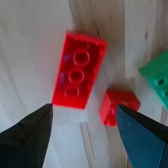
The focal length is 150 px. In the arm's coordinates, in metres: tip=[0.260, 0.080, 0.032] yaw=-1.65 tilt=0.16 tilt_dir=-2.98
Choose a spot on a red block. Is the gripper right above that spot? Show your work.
Red block: pixel (78, 70)
Spot straight below the gripper: (83, 92)
Error right in the picture: about -0.005 m
Error up in the picture: about 0.022 m
Picture right, in the arm's axes = (cos(yaw), sin(yaw)) = (cos(-1.65), sin(-1.65)) = (-0.079, -0.997)
Picture up, in the arm's axes = (-sin(yaw), cos(yaw)) = (0.997, -0.079)
Move = error right * picture right + error up * picture up = -0.005 * (-0.079, -0.997) + 0.022 * (0.997, -0.079) = (0.022, 0.003) m
Target = tip + move = (0.260, 0.080) + (0.022, 0.003) = (0.282, 0.083) m
Length of the move = sqrt(0.022^2 + 0.003^2) = 0.022 m
Lined up (within 0.02 m)? 0.022 >= 0.02, so no
